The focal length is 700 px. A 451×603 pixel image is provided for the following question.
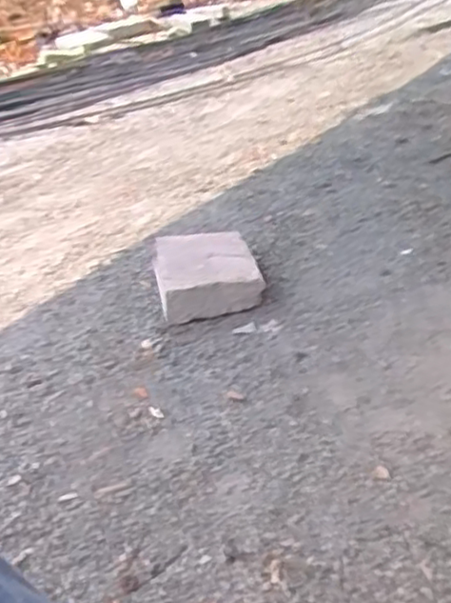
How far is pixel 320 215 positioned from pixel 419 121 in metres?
0.942

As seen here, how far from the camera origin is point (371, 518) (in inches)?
36.38

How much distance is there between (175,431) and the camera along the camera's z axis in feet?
3.520

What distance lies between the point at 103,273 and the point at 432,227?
0.785 m

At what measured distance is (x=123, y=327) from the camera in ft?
4.368

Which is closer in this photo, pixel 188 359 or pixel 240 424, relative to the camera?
pixel 240 424

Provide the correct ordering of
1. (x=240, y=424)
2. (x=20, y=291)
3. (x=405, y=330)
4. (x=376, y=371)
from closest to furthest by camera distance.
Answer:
(x=240, y=424) < (x=376, y=371) < (x=405, y=330) < (x=20, y=291)

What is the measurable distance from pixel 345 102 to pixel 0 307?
1.833m

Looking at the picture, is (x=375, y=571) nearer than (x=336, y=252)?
Yes

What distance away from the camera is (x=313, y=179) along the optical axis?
198.1 centimetres

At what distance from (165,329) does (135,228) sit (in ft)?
1.631

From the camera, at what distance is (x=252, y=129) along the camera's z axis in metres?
2.424

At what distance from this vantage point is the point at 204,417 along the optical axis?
110.3 centimetres

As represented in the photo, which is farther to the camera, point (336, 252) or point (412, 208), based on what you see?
point (412, 208)

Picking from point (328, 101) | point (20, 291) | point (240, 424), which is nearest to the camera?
point (240, 424)

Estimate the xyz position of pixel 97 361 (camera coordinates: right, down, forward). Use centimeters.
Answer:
(-22.7, 10.5, 124.0)

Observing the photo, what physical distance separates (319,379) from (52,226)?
0.874m

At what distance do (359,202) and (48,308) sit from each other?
0.868 m

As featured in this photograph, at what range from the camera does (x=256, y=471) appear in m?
0.996

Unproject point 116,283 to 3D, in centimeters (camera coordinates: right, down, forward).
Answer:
(-23.3, -3.9, 148.4)

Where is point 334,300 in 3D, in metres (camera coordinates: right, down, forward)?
(0.217, -0.003, 1.396)

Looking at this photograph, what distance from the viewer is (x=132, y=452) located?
3.407 ft

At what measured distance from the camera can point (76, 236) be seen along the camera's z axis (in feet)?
5.514
